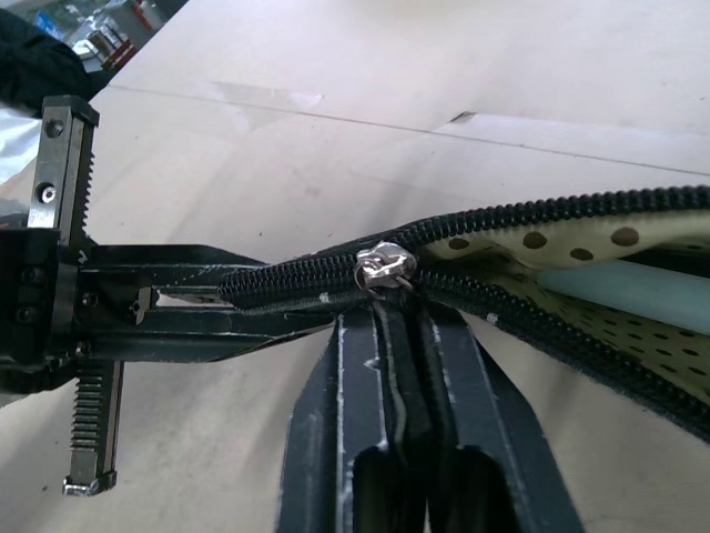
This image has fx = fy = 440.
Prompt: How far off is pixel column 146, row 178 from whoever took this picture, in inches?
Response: Pixel column 146, row 178 has a depth from the camera of 13.7 inches.

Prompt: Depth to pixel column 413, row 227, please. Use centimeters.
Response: In camera coordinates, pixel column 413, row 227 has a depth of 8.8 centimeters.

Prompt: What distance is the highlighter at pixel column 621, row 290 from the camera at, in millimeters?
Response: Relative to the camera, the highlighter at pixel column 621, row 290 sits at a depth of 79 millimeters.

